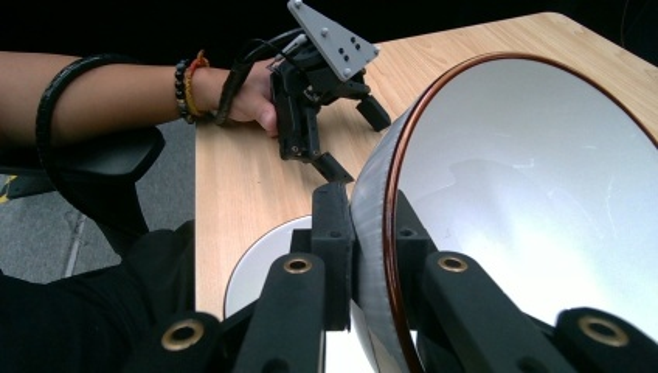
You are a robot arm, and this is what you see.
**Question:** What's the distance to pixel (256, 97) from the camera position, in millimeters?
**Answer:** Roughly 334mm.

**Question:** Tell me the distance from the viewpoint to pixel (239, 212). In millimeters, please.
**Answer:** Roughly 329mm.

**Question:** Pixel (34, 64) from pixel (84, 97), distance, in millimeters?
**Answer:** Roughly 54mm.

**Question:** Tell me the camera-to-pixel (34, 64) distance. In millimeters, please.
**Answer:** Roughly 339mm.

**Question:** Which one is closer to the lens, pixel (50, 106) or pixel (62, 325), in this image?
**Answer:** Pixel (62, 325).

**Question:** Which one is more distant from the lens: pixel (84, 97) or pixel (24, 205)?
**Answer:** Pixel (24, 205).

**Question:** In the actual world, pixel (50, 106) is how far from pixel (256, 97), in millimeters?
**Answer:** Roughly 206mm.

